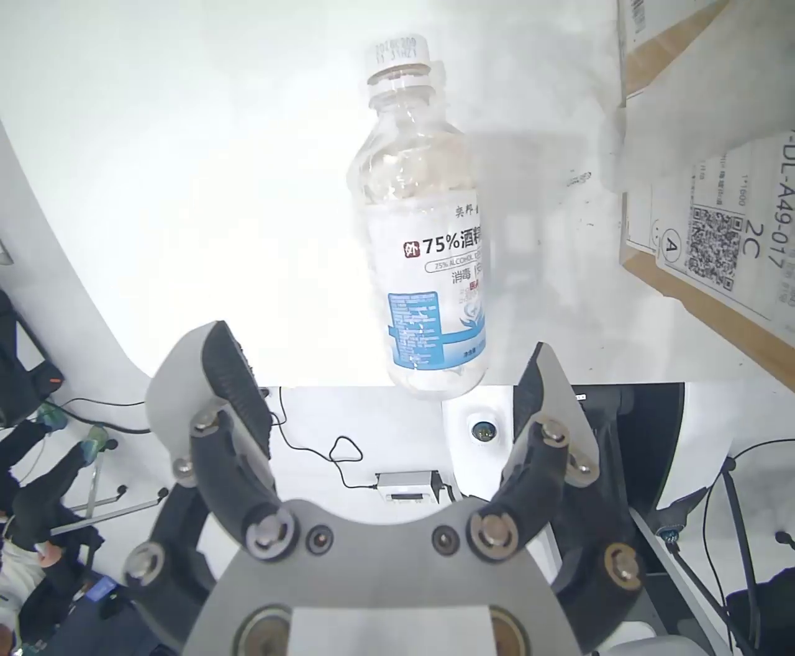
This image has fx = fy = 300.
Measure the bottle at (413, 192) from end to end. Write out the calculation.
Physical span: about 17.7 cm
Edges: (382, 42), (457, 395)
Span in the image = sqrt((457 - 382)^2 + (395 - 42)^2) = 361 px
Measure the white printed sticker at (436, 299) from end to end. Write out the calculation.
Physical span: about 8.8 cm
Edges: (419, 198), (448, 367)
Span in the image = sqrt((448 - 419)^2 + (367 - 198)^2) = 171 px
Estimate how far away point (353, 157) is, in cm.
18.1
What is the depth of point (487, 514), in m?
0.062
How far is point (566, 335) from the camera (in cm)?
21.2
